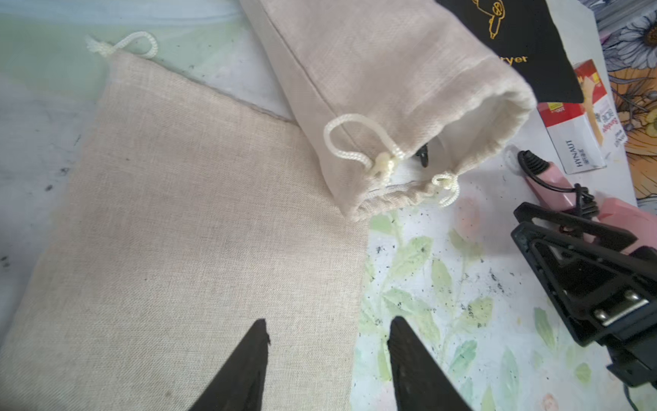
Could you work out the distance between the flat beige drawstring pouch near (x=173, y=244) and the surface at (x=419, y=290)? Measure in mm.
210

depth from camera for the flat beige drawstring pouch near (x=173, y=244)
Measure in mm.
172

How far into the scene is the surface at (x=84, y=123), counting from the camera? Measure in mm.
162

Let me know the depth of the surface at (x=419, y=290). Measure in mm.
247

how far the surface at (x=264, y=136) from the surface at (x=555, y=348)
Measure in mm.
407

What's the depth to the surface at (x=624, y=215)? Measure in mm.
364

